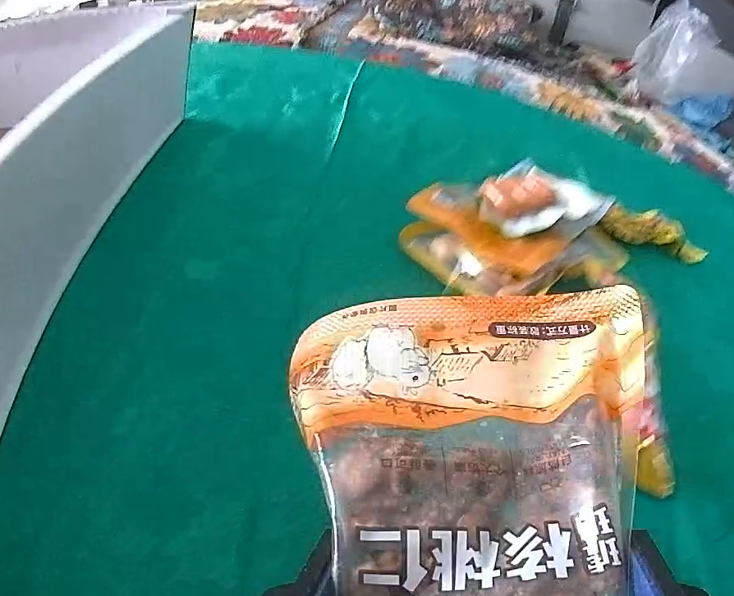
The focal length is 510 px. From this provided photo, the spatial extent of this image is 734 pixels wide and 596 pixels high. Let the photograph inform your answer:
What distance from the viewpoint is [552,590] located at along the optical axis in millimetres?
82

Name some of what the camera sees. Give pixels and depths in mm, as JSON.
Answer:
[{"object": "green cloth", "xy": [165, 336], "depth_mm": 244}, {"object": "walnut bag", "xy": [470, 493], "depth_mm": 97}]

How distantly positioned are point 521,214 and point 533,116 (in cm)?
31.0

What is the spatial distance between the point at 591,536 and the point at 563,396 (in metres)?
0.03

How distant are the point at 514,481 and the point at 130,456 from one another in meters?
0.17

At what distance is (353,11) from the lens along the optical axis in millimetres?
959

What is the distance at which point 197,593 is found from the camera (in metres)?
0.16

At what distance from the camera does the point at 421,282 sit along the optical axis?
302 mm

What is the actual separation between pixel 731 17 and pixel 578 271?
1.37 metres

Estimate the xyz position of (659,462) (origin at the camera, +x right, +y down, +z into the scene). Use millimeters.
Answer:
(149, 81, 216)

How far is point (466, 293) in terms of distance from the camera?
281 mm

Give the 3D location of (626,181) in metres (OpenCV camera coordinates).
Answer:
(0.270, -0.139, 0.488)

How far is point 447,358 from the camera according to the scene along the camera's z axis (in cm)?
11.6

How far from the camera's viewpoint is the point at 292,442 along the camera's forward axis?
216mm

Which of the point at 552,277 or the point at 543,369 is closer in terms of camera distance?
the point at 543,369

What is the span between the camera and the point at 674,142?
0.91 meters

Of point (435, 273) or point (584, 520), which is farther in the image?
point (435, 273)

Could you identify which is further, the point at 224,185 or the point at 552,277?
the point at 224,185
